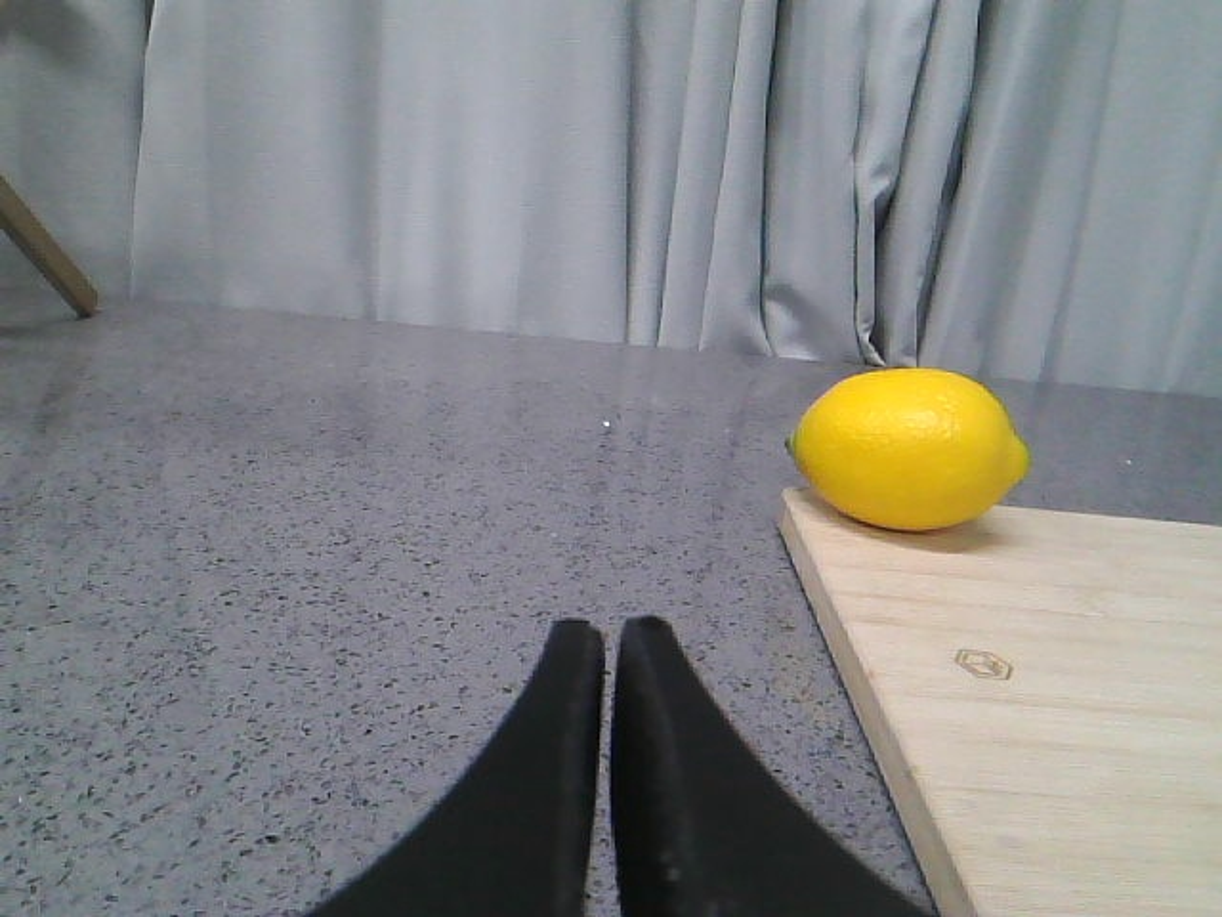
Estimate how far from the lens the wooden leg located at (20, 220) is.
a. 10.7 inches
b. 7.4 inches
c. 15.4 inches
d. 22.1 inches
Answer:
d
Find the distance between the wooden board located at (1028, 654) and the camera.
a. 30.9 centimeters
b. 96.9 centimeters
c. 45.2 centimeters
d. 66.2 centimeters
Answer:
a
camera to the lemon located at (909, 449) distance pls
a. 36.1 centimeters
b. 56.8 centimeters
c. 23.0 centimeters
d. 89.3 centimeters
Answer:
a
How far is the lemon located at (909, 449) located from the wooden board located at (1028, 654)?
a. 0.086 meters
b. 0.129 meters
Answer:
a
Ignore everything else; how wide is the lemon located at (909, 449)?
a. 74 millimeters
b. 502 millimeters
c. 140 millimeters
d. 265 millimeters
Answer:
a
